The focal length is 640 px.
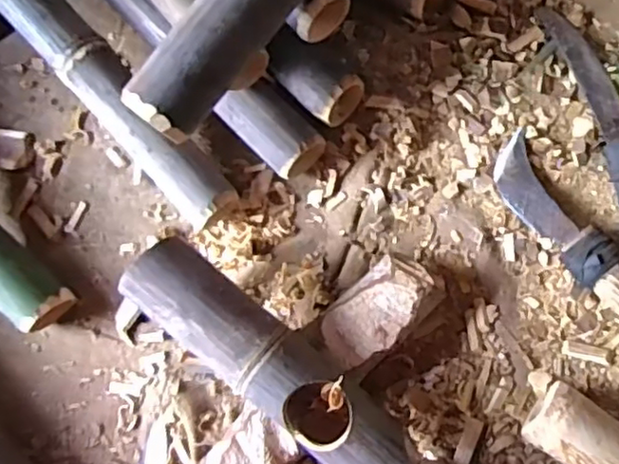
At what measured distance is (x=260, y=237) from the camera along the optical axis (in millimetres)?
719

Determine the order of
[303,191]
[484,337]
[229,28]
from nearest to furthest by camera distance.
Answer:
[229,28], [484,337], [303,191]

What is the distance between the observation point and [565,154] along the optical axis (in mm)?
646

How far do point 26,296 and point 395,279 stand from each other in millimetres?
410

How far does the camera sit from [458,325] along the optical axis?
0.655m

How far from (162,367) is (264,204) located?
213 millimetres

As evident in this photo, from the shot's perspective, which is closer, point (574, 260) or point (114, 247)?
point (574, 260)

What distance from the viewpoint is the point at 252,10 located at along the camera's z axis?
587 mm

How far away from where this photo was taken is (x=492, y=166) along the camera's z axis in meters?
0.670

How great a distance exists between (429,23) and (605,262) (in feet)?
1.039

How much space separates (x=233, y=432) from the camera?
2.109 feet

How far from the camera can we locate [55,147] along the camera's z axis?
818 mm

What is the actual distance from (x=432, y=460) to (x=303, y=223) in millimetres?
290

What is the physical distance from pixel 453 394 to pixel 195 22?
0.426m

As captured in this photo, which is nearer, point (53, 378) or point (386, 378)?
point (386, 378)

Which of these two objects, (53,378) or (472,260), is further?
(53,378)

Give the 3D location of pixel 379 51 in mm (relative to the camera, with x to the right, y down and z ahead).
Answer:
(81, -197, 722)

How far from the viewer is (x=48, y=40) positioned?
2.376ft

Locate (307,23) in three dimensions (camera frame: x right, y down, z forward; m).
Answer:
(0.002, -0.203, 0.656)

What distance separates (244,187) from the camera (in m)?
0.735

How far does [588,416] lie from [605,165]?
25.7 centimetres

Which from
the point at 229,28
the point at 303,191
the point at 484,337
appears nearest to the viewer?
the point at 229,28

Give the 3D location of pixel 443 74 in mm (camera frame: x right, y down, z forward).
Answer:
(148, -169, 694)
